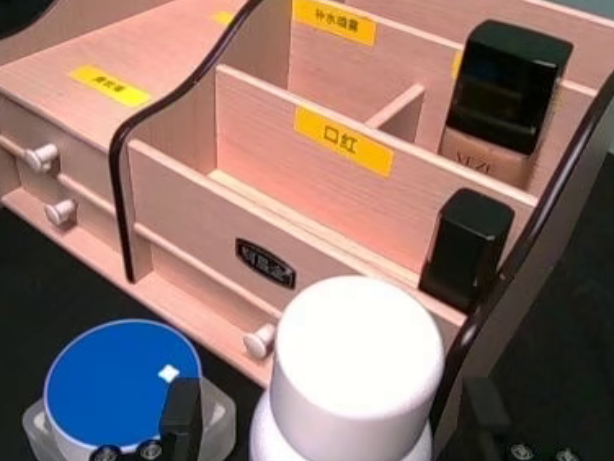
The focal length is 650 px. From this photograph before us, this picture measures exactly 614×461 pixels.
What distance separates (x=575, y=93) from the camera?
263mm

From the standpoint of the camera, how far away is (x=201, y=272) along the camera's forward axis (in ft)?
0.942

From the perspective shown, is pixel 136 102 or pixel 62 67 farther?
pixel 62 67

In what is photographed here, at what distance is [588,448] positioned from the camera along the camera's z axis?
27.8 centimetres

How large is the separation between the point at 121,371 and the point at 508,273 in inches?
5.42

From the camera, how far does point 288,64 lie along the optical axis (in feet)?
1.142

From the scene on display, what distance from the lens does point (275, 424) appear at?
0.477ft

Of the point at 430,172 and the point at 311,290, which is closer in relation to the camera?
the point at 311,290

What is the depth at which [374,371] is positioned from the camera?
12.9cm

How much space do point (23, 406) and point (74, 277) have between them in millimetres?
76

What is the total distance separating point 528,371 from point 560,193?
112mm

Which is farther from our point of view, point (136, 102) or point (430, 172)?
point (136, 102)

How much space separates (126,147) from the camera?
0.273 metres

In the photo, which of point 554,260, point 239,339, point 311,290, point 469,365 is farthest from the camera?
point 554,260

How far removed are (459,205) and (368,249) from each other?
9.7cm

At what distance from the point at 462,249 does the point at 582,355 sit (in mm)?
153

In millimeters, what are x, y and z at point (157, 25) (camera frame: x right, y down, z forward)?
(-89, -123, 377)

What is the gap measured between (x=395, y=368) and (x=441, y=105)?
0.202m

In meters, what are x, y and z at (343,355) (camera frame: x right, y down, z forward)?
(0.007, 0.025, 0.132)

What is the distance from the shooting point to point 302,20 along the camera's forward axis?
0.329 m

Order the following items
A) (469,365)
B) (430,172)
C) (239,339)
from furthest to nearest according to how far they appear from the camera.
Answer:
(239,339) → (430,172) → (469,365)

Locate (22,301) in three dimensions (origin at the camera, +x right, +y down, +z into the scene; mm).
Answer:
(-141, 35, 318)

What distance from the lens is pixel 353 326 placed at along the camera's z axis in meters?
0.136
